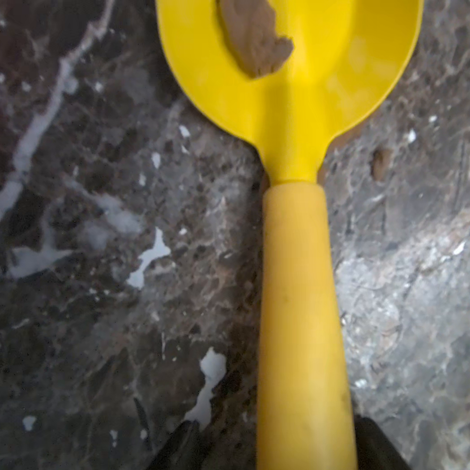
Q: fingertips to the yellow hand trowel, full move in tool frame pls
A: right: 0.5 centimeters, up: 8.5 centimeters and forward: 2.8 centimeters
